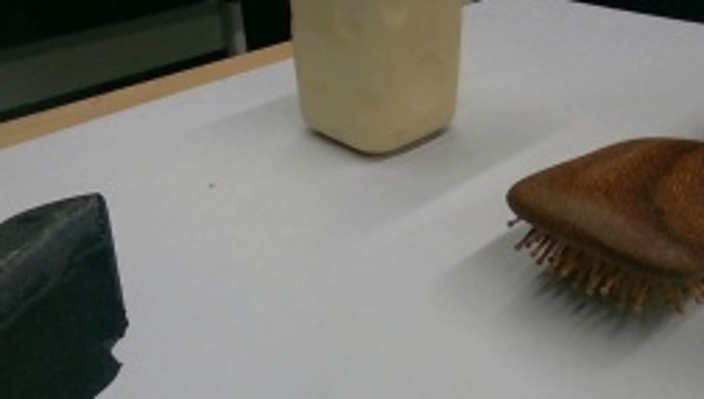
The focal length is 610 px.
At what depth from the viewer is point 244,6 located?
77.40 inches

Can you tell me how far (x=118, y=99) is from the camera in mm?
517

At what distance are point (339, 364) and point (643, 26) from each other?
1.692 feet

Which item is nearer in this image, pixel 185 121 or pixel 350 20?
pixel 350 20

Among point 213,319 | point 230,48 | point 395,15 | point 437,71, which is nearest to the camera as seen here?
point 213,319

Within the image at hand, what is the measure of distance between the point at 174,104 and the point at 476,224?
0.881ft

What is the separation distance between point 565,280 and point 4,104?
5.585ft

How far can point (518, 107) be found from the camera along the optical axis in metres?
0.430

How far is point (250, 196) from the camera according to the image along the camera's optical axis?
340 mm

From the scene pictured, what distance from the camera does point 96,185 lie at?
0.357 metres

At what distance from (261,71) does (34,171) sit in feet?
0.684

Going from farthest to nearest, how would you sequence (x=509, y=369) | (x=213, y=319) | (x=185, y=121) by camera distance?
(x=185, y=121)
(x=213, y=319)
(x=509, y=369)

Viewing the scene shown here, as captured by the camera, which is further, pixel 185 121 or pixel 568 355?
pixel 185 121

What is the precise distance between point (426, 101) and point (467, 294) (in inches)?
5.69

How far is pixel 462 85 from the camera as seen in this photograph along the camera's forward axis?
1.552 ft

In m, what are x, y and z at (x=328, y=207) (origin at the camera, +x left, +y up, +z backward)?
(0.012, -0.005, -0.327)

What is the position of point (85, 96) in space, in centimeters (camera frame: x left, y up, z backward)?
(74.2, 28.6, -174.3)

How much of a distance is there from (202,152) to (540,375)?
257 mm

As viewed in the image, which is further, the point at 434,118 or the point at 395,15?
the point at 434,118

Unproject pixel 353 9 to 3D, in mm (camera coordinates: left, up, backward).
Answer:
(-1, 99, -325)

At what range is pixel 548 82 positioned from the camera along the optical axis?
18.47 inches

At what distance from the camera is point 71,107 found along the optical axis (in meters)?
0.502

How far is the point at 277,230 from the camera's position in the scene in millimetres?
309
